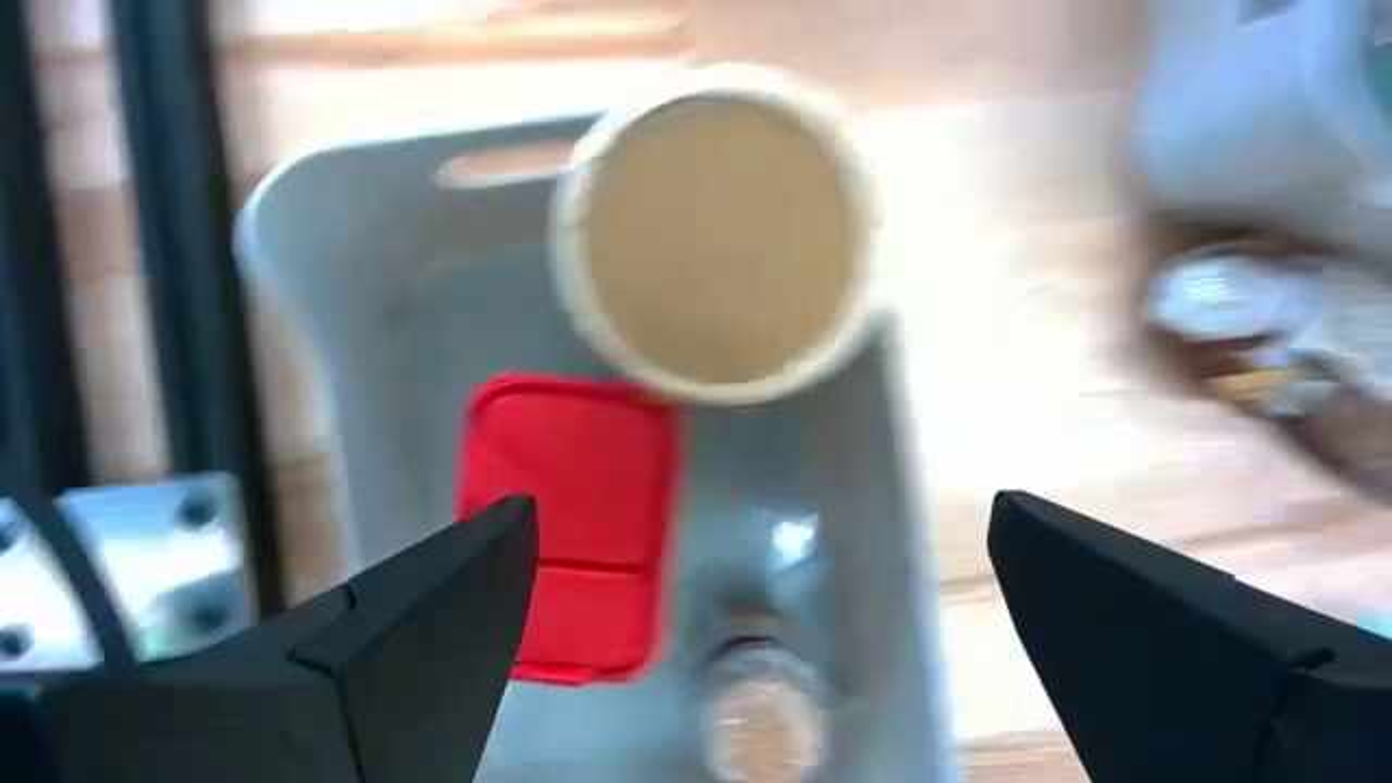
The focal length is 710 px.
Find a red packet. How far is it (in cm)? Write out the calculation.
Location: (562, 525)
Endpoints: (548, 681), (577, 378)
Span in pixels = √((577 - 548)² + (681 - 378)²) = 304 px
Physical span ≈ 6.6 cm
Depth = focal length · physical span / span in pixels = 710 · 6.6 / 304 = 15.4 cm
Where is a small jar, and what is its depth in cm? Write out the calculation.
Location: (749, 729)
Endpoints: (703, 711), (827, 711)
Span in pixels = 827 - 703 = 124 px
Physical span ≈ 3.2 cm
Depth = focal length · physical span / span in pixels = 710 · 3.2 / 124 = 18.3 cm
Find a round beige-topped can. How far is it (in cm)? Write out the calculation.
Location: (714, 235)
Endpoints: (570, 316), (866, 173)
Span in pixels = √((866 - 570)² + (316 - 173)²) = 329 px
Physical span ≈ 5.8 cm
Depth = focal length · physical span / span in pixels = 710 · 5.8 / 329 = 12.5 cm
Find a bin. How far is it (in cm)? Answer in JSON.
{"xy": [914, 542], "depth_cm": 17.1}
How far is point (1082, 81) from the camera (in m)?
0.243
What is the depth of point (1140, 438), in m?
0.246
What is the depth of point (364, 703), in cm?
6.3
